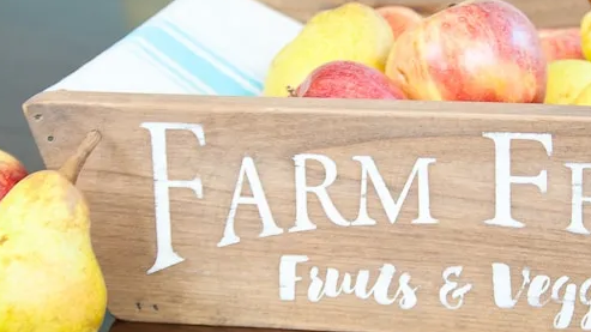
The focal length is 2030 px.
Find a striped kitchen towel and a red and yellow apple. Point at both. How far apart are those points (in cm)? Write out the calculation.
Striped kitchen towel: at (192, 47), depth ≈ 113.4 cm
Red and yellow apple: at (471, 55), depth ≈ 106.9 cm
Gap in the image plane ≈ 15.2 cm
Depth gap = 113.4 - 106.9 = 6.5 cm
Straight-line distance = √(gap in the image plane² + depth gap²) = √(15.2² + 6.5²) = 16.5 cm
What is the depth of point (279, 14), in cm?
123.7
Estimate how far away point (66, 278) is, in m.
0.942
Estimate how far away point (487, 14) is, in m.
1.088
